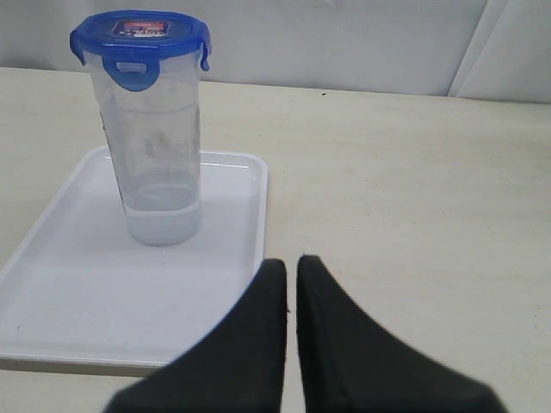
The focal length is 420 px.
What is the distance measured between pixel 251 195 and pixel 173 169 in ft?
0.45

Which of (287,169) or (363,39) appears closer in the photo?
(287,169)

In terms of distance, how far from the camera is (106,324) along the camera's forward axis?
319mm

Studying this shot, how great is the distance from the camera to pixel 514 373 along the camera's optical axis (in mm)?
316

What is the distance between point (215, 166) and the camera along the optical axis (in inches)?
19.43

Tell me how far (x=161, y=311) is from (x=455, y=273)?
0.26 metres

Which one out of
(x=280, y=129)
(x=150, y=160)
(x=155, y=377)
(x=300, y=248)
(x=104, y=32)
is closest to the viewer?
(x=155, y=377)

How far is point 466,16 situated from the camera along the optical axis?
612 millimetres

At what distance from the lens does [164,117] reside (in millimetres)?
294

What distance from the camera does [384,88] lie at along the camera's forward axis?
0.69m

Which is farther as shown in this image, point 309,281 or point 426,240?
point 426,240

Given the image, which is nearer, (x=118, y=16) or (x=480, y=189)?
(x=118, y=16)

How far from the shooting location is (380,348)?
0.07 m

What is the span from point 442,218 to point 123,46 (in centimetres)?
35.4

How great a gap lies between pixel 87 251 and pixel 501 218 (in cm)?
41.8

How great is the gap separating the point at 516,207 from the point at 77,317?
0.45 meters

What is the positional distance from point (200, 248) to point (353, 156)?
0.24 m

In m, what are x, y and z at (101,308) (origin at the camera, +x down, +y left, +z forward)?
(0.093, 0.133, 0.329)

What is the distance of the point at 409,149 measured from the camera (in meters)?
0.56

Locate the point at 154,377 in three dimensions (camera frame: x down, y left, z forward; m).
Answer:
(0.027, 0.017, 0.060)

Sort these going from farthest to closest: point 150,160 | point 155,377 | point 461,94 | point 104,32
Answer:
point 461,94
point 150,160
point 104,32
point 155,377

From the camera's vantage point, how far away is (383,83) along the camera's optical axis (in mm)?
683

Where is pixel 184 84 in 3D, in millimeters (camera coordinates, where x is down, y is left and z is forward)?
(-68, 60, 284)
